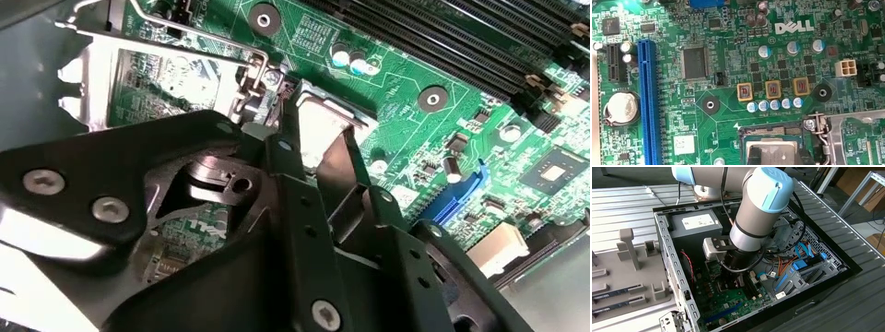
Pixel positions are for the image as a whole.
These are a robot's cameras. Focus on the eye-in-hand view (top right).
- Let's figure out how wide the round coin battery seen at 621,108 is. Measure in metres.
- Somewhere near 0.023m.
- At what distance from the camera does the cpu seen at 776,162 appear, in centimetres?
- Roughly 15.7cm.
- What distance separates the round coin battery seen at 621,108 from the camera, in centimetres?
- The depth is 16.4cm.
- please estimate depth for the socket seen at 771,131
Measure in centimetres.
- About 16.5cm from the camera.
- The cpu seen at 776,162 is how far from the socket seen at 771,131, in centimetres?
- That's roughly 1.9cm.
